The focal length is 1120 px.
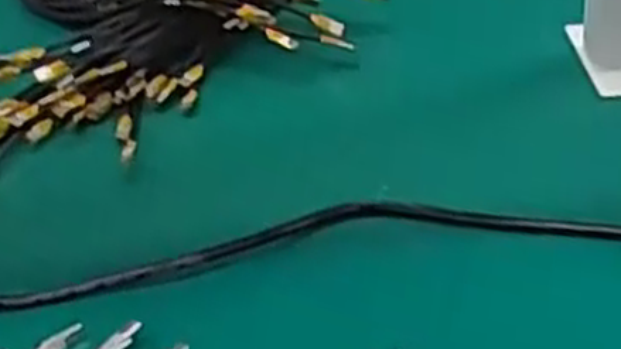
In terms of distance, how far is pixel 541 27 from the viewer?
0.750 meters

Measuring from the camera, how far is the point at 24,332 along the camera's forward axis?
0.554m

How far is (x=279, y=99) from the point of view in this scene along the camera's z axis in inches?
28.81

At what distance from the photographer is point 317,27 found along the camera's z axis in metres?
0.758

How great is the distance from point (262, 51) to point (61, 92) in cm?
13.5

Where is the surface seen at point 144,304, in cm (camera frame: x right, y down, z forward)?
(-8.3, 6.5, 56.4)

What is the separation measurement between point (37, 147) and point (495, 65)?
0.977ft

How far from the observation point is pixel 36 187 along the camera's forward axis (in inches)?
26.78

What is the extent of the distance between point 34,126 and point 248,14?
0.157 metres

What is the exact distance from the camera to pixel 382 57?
749 mm

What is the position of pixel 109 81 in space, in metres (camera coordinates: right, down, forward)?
(-0.132, -0.062, 0.745)

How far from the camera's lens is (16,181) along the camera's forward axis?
0.683 m

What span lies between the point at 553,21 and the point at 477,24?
0.051 metres

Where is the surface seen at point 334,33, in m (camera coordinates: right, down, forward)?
(0.016, -0.095, 0.757)

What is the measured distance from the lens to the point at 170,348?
518mm

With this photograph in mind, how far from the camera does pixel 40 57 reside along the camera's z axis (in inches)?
29.65

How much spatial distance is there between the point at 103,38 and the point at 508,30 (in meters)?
0.281
